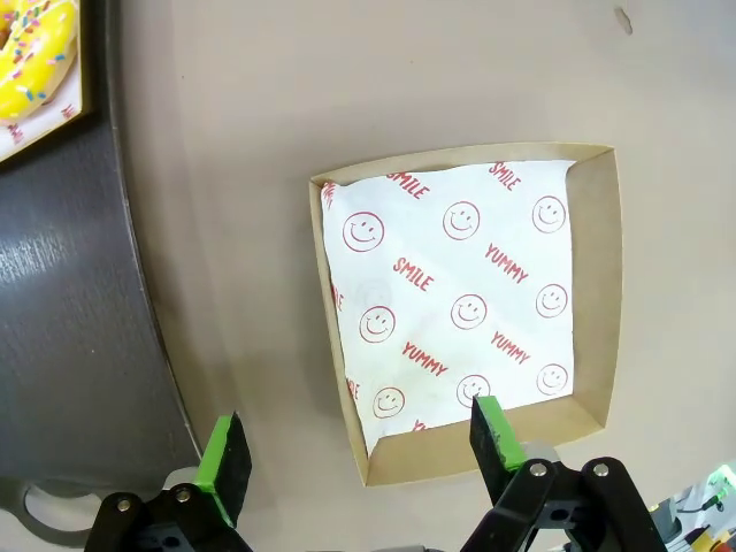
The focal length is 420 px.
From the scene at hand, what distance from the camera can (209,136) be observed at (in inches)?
6.66

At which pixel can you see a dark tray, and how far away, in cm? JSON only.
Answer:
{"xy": [69, 299], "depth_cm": 17.8}

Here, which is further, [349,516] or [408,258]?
[349,516]

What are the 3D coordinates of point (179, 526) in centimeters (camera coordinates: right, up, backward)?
(-4.3, -5.6, -7.7)

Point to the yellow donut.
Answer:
(29,58)

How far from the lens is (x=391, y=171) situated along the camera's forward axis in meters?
0.167

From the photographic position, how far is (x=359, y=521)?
0.226m

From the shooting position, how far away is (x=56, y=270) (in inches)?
6.86

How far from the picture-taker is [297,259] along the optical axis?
0.185m

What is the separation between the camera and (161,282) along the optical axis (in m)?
0.183

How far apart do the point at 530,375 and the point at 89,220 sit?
241mm

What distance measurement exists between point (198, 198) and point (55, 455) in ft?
0.663

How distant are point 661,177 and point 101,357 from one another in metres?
0.321

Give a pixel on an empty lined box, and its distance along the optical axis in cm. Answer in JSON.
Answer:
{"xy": [459, 299], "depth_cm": 19.4}

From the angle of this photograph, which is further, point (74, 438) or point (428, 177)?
point (74, 438)

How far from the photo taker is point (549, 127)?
17.7 centimetres

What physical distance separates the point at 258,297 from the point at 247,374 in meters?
0.041

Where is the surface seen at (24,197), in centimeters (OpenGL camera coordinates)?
(-18.1, 4.4, -16.3)

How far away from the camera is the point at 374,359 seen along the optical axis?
198 mm

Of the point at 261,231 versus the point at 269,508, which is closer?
the point at 261,231
